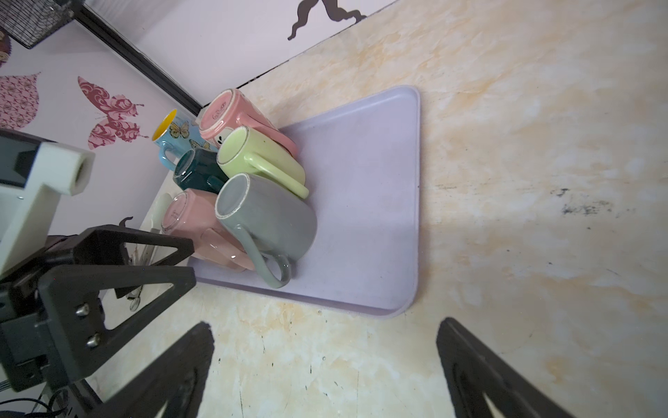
### Gust hitting the pink ceramic mug near (189, 219) on its outward-facing side: would it move right or left in the photo?
Right

### If you stood behind the camera looking the way it points, which hand would be on the side of the pink ceramic mug near (189, 219): right or left?
Left

